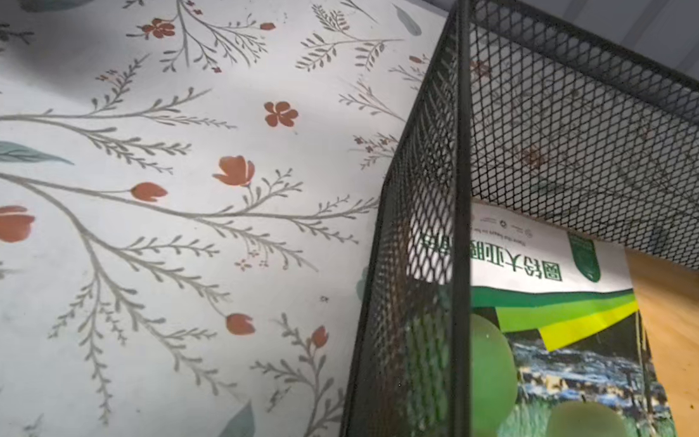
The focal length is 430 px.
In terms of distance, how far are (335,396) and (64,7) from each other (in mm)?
207

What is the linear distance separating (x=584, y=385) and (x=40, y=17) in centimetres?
27.4

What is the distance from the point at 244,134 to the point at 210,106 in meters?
0.021

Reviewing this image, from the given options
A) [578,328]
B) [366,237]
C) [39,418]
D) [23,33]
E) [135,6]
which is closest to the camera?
[39,418]

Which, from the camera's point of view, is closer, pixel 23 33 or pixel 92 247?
pixel 92 247

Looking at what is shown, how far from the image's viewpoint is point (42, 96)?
196mm

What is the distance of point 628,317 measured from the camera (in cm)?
16.7

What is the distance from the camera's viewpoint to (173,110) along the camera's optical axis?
20.7 cm

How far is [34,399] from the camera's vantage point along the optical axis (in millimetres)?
139

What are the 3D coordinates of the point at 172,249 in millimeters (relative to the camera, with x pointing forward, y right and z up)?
(171, -62, -11)

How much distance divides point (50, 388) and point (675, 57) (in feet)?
1.452

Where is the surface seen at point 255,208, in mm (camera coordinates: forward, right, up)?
(187, -37, 4)

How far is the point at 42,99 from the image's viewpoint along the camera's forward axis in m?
0.196

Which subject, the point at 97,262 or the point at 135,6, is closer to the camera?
the point at 97,262

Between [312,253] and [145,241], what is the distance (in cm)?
5.9

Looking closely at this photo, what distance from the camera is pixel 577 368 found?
0.493ft

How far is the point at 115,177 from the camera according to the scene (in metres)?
0.183

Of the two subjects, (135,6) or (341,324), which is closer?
(341,324)

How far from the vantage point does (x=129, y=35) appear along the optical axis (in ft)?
0.742

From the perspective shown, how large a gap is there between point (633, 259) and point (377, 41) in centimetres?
19.1

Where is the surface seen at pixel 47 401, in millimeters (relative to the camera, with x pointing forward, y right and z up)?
(139, -84, -49)

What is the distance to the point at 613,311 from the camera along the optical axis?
167 millimetres

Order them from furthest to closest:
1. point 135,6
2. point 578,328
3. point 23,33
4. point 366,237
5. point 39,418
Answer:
point 135,6
point 23,33
point 366,237
point 578,328
point 39,418
